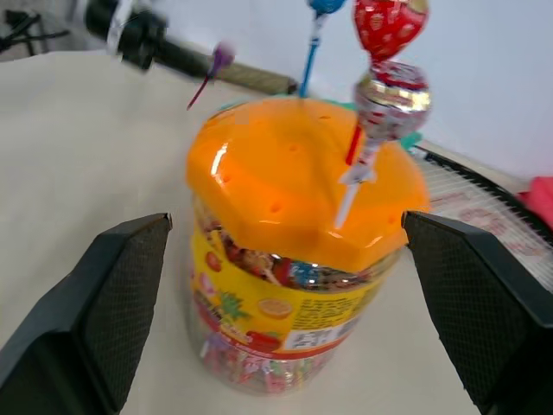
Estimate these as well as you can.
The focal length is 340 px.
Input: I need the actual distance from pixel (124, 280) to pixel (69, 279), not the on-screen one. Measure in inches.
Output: Straight line: 0.4 in.
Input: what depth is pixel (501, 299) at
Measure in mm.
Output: Maybe 62 mm.
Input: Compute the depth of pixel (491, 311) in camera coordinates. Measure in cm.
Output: 6.5 cm or so.
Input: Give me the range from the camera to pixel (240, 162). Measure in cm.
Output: Looks like 17.7 cm.
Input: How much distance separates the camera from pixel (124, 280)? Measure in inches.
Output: That's 2.8 in.
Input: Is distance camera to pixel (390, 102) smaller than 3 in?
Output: Nope.
